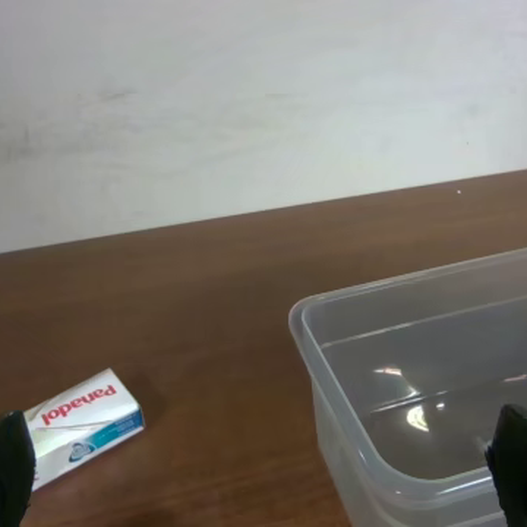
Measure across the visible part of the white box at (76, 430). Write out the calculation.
Actual size ≈ 4.6 cm
Edge pixels: (58, 395), (91, 457)
Apparent size = √((91 − 58)² + (457 − 395)²) = 70 px
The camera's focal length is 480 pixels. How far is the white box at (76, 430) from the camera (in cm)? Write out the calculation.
Depth = focal length × actual size ÷ apparent size = 480 × 4.6 ÷ 70 = 31.5 cm
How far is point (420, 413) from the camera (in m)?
0.310
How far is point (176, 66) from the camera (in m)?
0.535
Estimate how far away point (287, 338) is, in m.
0.394
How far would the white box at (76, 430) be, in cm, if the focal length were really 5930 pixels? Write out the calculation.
Depth = focal length × actual size ÷ apparent size = 5930 × 4.6 ÷ 70 = 389.7 cm
